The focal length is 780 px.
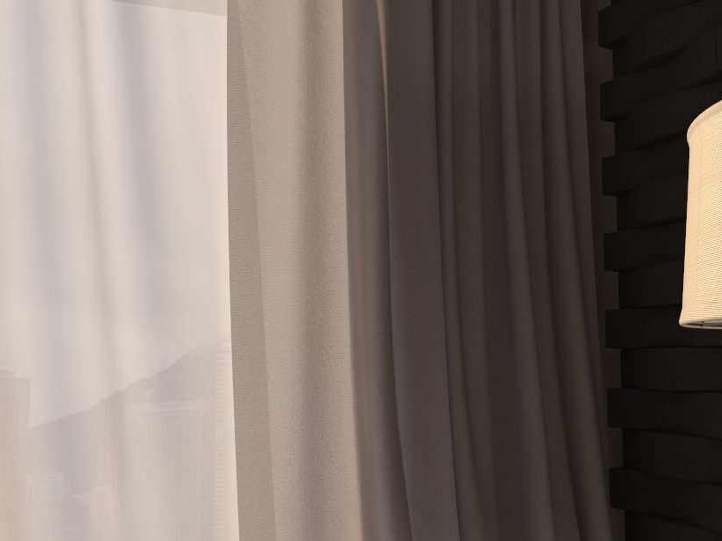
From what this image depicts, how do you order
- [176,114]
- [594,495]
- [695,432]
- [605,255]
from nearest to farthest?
[176,114] → [695,432] → [594,495] → [605,255]

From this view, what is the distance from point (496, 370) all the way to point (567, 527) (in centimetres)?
41

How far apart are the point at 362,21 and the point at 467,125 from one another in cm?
36

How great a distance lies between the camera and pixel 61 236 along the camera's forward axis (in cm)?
142

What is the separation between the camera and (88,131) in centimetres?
148

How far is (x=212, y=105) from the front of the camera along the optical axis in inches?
63.7

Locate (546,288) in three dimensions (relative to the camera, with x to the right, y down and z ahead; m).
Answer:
(0.46, 0.04, 1.91)

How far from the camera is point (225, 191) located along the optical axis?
1613 mm

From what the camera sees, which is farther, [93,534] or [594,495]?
[594,495]

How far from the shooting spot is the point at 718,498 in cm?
156

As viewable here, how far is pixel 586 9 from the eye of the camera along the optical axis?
220 centimetres

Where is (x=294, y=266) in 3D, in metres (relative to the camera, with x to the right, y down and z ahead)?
(-0.13, -0.01, 1.63)

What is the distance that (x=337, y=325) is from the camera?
1.59 m

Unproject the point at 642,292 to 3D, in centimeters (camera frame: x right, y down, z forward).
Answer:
(68, 5, 181)

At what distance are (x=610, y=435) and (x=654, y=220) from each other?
24.2 inches

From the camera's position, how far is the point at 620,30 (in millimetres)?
1942

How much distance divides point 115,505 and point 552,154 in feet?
4.30

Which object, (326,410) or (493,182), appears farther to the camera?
(493,182)

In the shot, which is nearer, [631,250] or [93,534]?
[93,534]

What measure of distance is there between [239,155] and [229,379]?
1.46 feet

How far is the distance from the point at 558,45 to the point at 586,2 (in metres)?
0.27

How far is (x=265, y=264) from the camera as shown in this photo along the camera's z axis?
1.59m

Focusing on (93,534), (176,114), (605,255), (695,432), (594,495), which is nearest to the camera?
(93,534)
